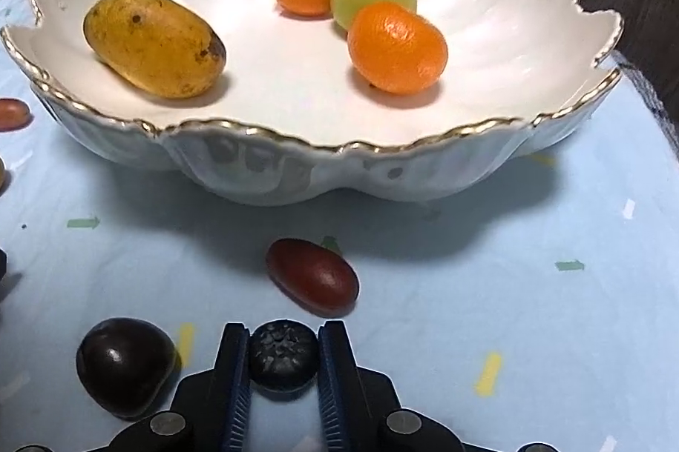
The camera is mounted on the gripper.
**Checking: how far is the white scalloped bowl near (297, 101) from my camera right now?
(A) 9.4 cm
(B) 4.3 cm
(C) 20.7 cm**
(C) 20.7 cm

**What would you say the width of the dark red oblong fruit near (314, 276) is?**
1.9 cm

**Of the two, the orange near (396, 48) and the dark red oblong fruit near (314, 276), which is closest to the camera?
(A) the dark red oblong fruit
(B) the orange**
(A) the dark red oblong fruit

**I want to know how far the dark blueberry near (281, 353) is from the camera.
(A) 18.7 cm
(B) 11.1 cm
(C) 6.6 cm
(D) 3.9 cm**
(B) 11.1 cm

